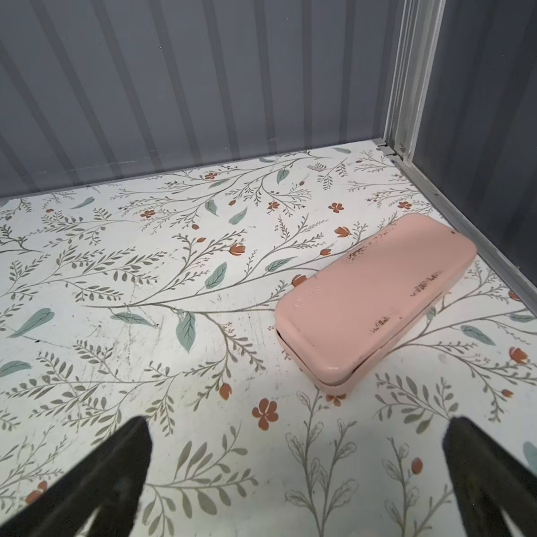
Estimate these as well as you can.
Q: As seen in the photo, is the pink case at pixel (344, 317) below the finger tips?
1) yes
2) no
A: 2
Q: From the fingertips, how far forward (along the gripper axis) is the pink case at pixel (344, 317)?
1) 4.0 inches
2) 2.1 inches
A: 1
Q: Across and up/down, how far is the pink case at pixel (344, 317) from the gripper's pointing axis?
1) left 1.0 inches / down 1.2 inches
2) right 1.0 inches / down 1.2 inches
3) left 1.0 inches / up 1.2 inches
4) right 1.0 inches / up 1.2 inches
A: 2
